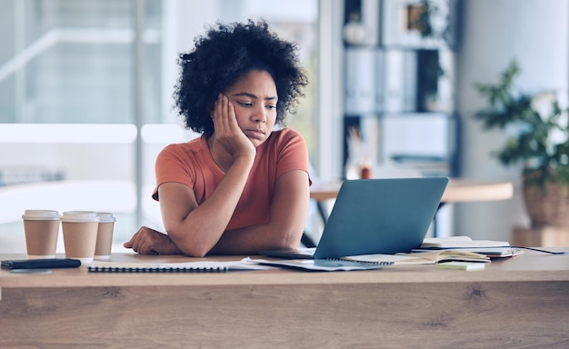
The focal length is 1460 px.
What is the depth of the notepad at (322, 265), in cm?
328.3
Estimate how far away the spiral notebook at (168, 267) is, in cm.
322.2
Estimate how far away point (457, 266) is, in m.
3.286
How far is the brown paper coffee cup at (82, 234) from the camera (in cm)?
331.8
